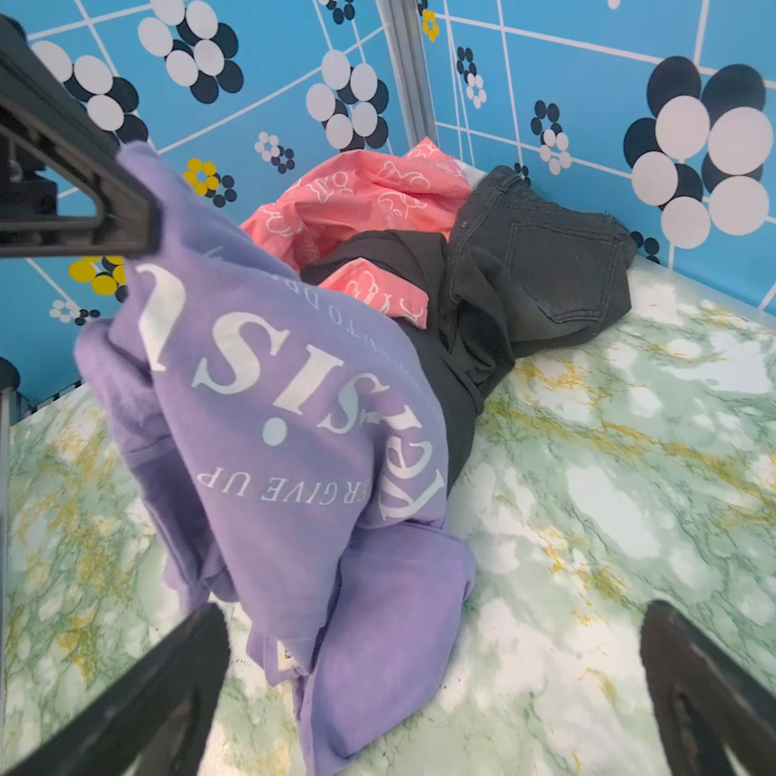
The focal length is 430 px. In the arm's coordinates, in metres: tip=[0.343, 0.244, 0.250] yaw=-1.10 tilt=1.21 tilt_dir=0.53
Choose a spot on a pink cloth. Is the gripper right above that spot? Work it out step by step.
Pink cloth: pixel (390, 295)
Spot straight below the gripper: (486, 736)
Gap right in the picture ≈ -0.049 m
Gap up in the picture ≈ 0.270 m
Picture right, in the arm's axes = (cos(yaw), sin(yaw)) = (cos(-1.10), sin(-1.10)) = (0.454, -0.891)
Picture up, in the arm's axes = (-sin(yaw), cos(yaw)) = (0.891, 0.454)
Move = gap right * picture right + gap up * picture up = -0.049 * (0.454, -0.891) + 0.270 * (0.891, 0.454) = (0.218, 0.166) m
New position = tip + move = (0.343, 0.244) + (0.218, 0.166) = (0.561, 0.410) m
Length of the move = sqrt(0.218^2 + 0.166^2) = 0.274 m
Lined up (within 0.02 m)? 0.274 >= 0.02, so no
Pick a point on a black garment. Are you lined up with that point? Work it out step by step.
Black garment: pixel (524, 284)
Spot straight below the gripper: (486, 736)
Gap right in the picture ≈ 0.073 m
Gap up in the picture ≈ 0.330 m
Picture right, in the arm's axes = (cos(yaw), sin(yaw)) = (cos(-1.10), sin(-1.10)) = (0.454, -0.891)
Picture up, in the arm's axes = (-sin(yaw), cos(yaw)) = (0.891, 0.454)
Move = gap right * picture right + gap up * picture up = 0.073 * (0.454, -0.891) + 0.330 * (0.891, 0.454) = (0.327, 0.085) m
New position = tip + move = (0.343, 0.244) + (0.327, 0.085) = (0.670, 0.329) m
Length of the move = sqrt(0.327^2 + 0.085^2) = 0.338 m
Lined up (within 0.02 m)? 0.338 >= 0.02, so no
